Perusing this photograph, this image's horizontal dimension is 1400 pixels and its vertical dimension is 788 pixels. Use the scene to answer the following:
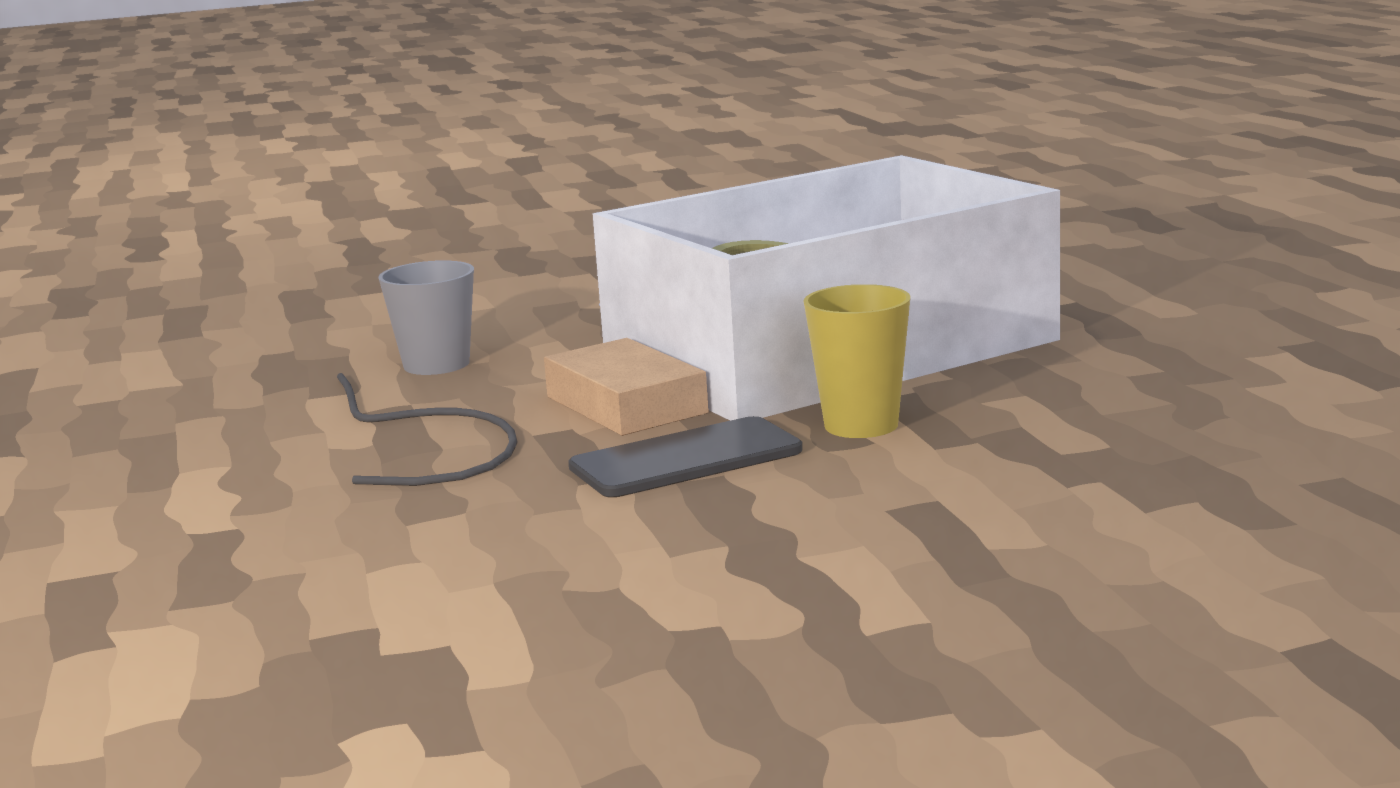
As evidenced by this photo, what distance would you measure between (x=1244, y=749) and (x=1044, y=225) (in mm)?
636

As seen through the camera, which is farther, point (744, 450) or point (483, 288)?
point (483, 288)

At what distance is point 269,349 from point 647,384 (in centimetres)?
41.9

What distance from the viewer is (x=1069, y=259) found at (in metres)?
1.650

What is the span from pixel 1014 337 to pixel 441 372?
0.451m

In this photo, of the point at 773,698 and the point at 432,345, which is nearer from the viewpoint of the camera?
the point at 773,698

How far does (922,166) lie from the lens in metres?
1.511

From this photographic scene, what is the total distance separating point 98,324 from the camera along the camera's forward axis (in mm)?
1642

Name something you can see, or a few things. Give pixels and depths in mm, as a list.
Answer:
- cup (430, 314): 1411 mm

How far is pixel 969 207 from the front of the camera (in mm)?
1345

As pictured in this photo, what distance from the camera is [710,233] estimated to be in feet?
4.774

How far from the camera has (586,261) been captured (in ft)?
5.755

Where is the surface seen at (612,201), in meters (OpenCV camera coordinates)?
(-0.097, -0.214, 2.007)

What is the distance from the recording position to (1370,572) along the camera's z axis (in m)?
0.985

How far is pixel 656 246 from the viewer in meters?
1.326

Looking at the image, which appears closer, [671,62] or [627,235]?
[627,235]

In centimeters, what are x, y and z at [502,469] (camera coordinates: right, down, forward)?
(-13.4, 5.1, 122.0)

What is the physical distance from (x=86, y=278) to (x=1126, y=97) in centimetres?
137.3
